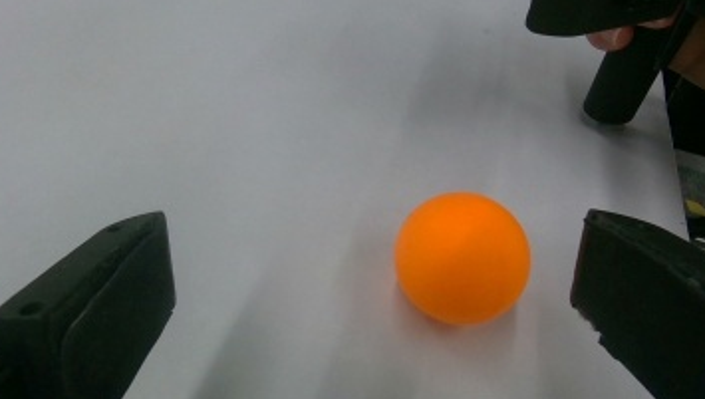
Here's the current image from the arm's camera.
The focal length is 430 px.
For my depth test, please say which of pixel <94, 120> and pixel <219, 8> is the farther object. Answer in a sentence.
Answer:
Between pixel <94, 120> and pixel <219, 8>, the object deeper in the scene is pixel <219, 8>.
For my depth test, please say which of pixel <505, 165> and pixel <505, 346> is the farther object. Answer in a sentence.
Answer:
Between pixel <505, 165> and pixel <505, 346>, the object deeper in the scene is pixel <505, 165>.
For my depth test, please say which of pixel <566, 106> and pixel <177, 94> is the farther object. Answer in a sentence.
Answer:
Between pixel <566, 106> and pixel <177, 94>, the object deeper in the scene is pixel <566, 106>.
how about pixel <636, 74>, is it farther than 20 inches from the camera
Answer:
no
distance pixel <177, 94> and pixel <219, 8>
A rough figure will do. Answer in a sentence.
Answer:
The distance of pixel <177, 94> from pixel <219, 8> is about 4 inches.
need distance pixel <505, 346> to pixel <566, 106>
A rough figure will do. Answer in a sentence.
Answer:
Taking depth into account, pixel <505, 346> and pixel <566, 106> are 6 inches apart.
